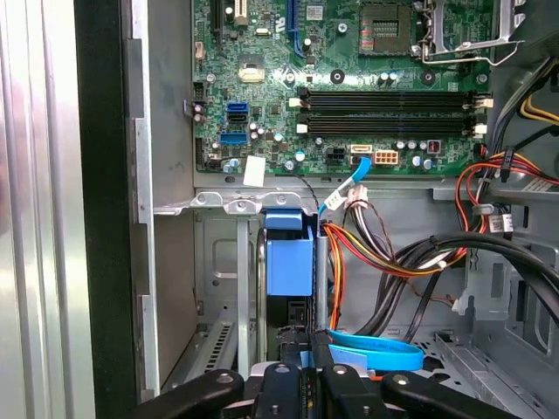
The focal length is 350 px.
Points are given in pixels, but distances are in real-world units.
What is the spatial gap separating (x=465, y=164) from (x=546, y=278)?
0.12 meters

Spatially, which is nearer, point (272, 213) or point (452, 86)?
point (272, 213)

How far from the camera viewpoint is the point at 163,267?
23.0cm

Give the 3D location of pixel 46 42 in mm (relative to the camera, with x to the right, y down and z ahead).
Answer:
(-208, -153, 305)

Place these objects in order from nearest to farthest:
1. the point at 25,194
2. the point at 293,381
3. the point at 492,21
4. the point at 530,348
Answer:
the point at 293,381 → the point at 530,348 → the point at 492,21 → the point at 25,194

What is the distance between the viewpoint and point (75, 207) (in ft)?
1.05

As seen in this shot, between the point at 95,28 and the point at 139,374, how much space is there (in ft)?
0.48

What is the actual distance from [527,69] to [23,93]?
0.44m

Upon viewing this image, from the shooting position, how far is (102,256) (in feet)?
0.47

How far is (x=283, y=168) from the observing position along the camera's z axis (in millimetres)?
294

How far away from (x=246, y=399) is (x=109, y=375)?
0.260 ft

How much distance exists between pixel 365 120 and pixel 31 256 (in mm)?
331

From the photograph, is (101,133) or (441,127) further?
(441,127)

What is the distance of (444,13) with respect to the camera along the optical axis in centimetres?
27.8

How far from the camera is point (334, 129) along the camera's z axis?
0.932 ft

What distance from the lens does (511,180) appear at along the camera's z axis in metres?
0.26

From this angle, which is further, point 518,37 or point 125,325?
point 518,37

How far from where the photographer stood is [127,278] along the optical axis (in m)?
0.14

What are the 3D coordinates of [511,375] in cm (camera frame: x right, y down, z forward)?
(17.4, 12.1, 25.6)

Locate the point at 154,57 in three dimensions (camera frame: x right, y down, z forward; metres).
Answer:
(-0.078, -0.097, 0.213)

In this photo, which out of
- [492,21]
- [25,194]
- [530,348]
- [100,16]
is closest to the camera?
[100,16]

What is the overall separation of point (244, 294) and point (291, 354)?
36 millimetres

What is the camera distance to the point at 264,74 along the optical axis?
11.31 inches
